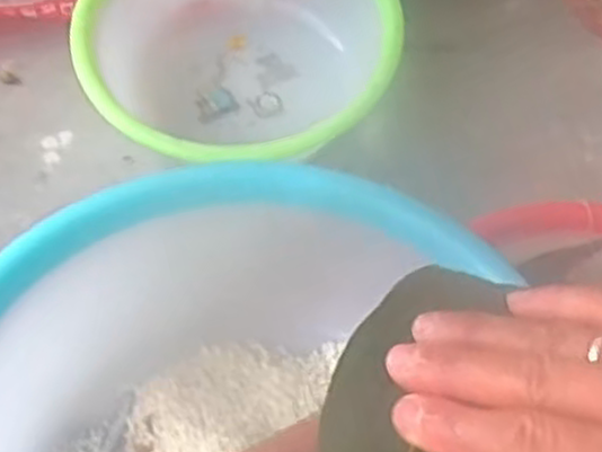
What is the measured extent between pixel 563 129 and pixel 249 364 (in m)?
0.630

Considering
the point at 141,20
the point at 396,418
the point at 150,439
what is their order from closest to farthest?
the point at 396,418 < the point at 150,439 < the point at 141,20

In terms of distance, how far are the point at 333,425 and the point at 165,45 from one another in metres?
0.912

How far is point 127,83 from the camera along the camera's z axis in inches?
43.98

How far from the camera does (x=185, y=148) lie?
94.0cm

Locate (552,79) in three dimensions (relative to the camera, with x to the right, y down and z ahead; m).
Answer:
(0.325, -0.189, 1.124)

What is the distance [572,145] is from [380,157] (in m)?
0.231

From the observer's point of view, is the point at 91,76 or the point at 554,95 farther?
the point at 554,95

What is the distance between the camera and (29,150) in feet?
3.586

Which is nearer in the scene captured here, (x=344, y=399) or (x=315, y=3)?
(x=344, y=399)

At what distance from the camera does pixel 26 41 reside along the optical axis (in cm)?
121.9

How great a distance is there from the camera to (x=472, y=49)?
114.5 cm

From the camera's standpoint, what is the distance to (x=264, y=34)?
1.159 m

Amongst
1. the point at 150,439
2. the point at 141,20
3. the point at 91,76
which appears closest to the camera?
the point at 150,439

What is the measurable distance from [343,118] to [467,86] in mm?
201

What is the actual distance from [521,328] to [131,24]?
0.905 meters

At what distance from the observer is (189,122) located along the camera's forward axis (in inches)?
43.63

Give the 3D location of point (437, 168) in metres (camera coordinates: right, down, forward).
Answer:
(0.164, -0.069, 1.047)

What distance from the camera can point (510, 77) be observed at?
1.119 m

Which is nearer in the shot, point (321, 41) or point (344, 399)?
point (344, 399)

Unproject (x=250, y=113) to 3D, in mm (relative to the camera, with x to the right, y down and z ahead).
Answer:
(-64, -144, 1121)

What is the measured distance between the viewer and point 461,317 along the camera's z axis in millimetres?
302

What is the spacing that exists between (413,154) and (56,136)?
449 mm
